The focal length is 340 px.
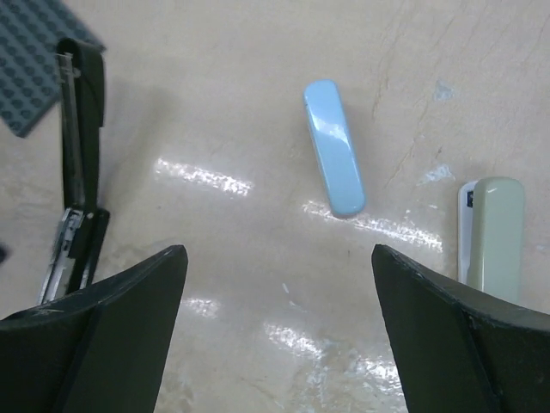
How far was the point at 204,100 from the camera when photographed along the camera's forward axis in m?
0.32

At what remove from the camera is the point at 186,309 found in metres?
0.31

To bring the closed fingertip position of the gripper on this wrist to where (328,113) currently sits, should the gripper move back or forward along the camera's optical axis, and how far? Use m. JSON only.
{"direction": "forward", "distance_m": 0.100}

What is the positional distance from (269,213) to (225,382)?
15.4cm

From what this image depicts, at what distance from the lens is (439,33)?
28.8 cm

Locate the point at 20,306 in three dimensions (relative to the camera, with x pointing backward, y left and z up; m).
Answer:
(-0.333, 0.261, -0.095)

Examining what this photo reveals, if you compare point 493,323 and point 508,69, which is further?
point 508,69

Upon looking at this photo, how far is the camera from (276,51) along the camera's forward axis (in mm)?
310

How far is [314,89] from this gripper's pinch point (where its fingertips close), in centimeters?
15.1

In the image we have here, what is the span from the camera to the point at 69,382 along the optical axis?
0.07m

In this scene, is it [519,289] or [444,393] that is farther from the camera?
[519,289]

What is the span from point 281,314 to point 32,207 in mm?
273

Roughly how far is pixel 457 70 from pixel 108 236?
349 mm

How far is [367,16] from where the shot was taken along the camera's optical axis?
29.9 cm

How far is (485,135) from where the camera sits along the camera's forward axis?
277 mm

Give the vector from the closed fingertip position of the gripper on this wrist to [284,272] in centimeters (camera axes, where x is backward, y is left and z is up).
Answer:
(-14.6, -0.4, -3.5)

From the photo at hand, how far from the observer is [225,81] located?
1.034ft

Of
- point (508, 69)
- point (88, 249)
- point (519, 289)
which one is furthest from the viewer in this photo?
point (88, 249)

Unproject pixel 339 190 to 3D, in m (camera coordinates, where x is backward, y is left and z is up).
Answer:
(-0.253, -0.043, 0.016)

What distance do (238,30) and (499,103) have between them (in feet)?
0.79

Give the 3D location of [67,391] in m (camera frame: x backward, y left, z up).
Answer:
(-0.068, 0.044, -0.037)

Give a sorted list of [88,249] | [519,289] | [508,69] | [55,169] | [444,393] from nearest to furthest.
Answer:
[444,393]
[519,289]
[508,69]
[88,249]
[55,169]

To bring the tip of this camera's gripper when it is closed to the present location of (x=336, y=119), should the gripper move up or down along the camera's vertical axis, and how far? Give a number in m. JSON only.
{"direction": "up", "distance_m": 0.086}

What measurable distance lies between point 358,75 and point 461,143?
10.5 centimetres

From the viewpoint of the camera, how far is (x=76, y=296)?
8.9cm

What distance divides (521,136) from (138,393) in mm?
316

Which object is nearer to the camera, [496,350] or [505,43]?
[496,350]
